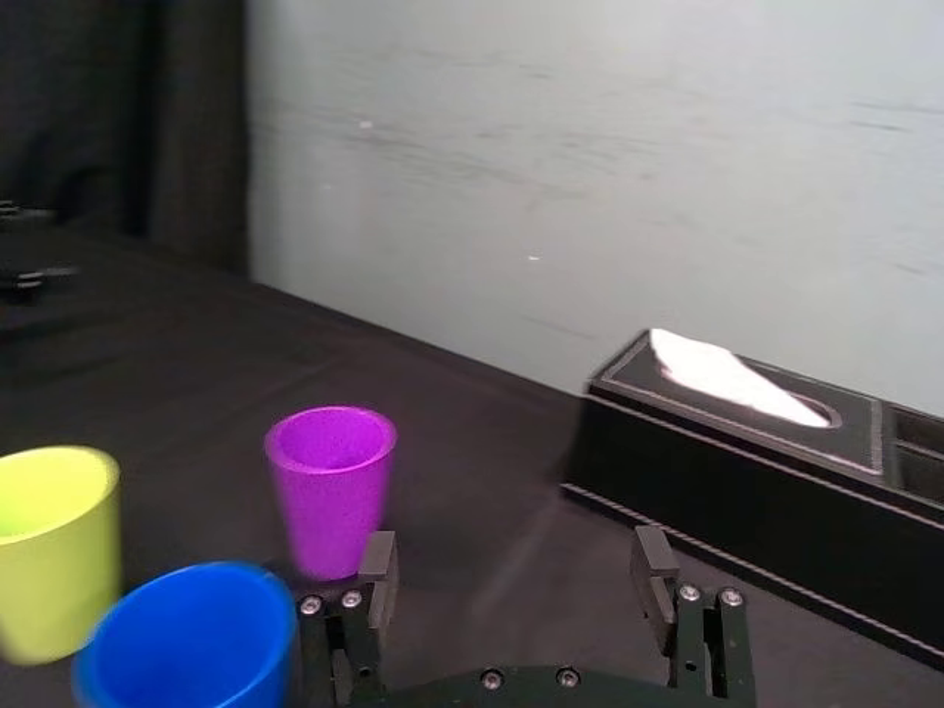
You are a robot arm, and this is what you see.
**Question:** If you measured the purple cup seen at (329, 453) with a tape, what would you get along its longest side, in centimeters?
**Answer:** About 9.5 centimeters.

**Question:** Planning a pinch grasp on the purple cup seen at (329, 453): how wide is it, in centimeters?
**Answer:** 5.6 centimeters, roughly.

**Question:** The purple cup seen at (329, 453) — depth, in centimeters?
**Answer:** It's about 34.6 centimeters away.

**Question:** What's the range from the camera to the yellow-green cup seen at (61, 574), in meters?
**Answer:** It's 0.243 meters away.

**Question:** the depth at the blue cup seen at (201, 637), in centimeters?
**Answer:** 23.0 centimeters.

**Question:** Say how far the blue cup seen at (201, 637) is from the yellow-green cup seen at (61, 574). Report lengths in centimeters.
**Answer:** Close to 7.0 centimeters.

